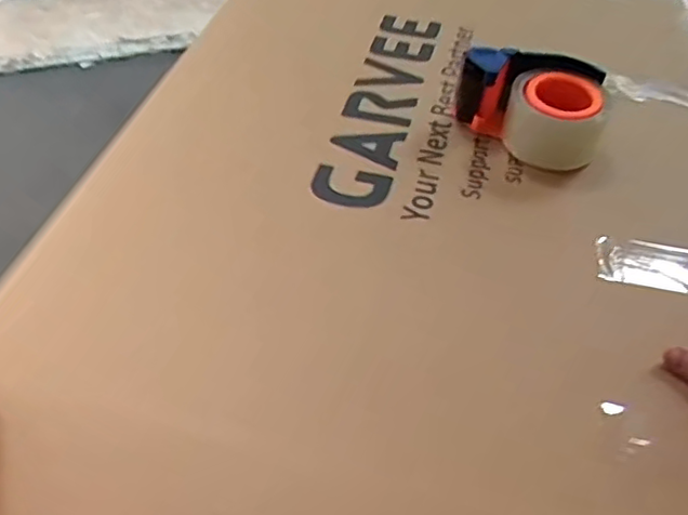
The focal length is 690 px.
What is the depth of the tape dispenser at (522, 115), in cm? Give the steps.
Edge pixels: (454, 106), (608, 106)
Real size ~ 15.4 cm
Size in the image = 608 - 454 = 154 px
Distance = focal length * real size / size in the image = 690 * 15.4 / 154 = 69.0 cm
